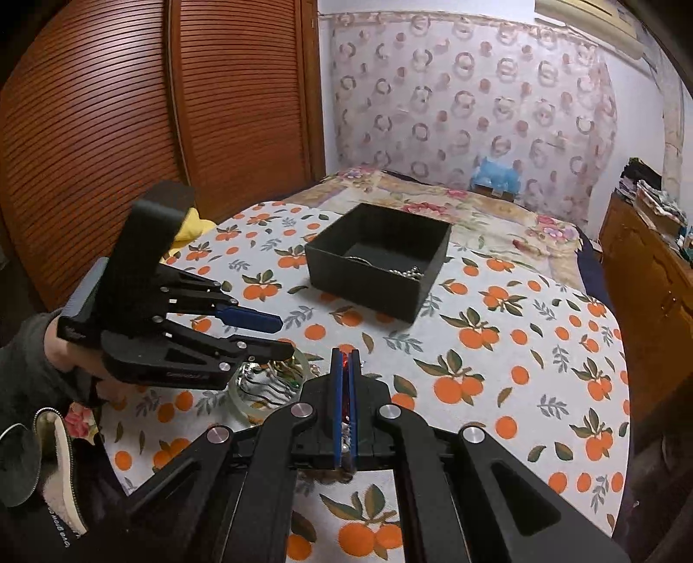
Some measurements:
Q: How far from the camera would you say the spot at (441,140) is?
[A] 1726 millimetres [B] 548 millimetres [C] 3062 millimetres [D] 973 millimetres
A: [A]
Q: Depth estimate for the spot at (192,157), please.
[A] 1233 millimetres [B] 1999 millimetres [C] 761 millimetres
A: [C]
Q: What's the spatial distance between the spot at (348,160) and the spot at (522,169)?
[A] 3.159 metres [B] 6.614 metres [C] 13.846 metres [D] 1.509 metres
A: [D]
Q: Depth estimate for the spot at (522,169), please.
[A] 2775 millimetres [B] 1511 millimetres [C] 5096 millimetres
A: [B]
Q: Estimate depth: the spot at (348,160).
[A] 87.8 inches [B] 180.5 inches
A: [A]
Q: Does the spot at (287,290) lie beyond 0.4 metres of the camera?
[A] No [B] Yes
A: [A]
